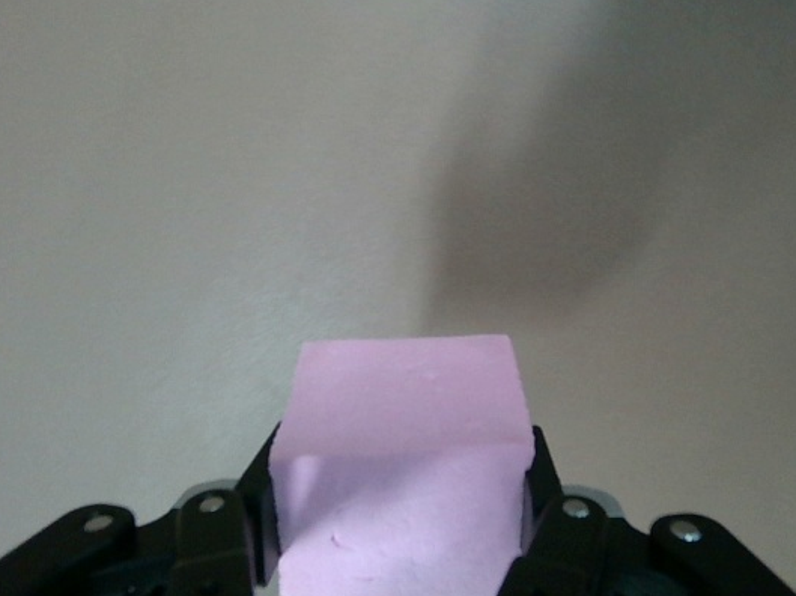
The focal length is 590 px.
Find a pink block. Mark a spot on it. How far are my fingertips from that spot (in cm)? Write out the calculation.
Where the fingertips would meet: pixel (409, 470), depth ~ 16.4 cm
Pink block: pixel (402, 453), depth ~ 12.8 cm
Ahead = object depth - fingertip depth = 12.8 - 16.4 = -3.6 cm
Right of the fingertips ~ 0.1 cm
Down from the fingertips ~ -1.8 cm
Total distance = sqrt(ahead**2 + right**2 + down**2) = sqrt((-3.6)**2 + 0.1**2 + (-1.8)**2) = 4.0 cm
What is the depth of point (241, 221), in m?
0.273
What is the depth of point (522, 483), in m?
0.131
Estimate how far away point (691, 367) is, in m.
0.282
